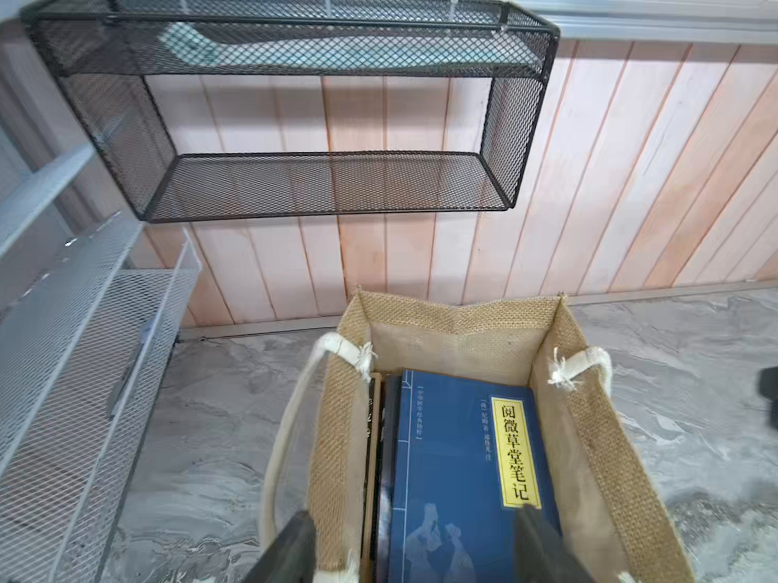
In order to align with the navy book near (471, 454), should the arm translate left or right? Right.
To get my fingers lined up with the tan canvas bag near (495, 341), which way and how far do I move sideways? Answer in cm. Right by 6.9 cm.
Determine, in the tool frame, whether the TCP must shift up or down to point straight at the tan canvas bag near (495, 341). Down.
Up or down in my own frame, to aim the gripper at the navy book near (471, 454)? Down.
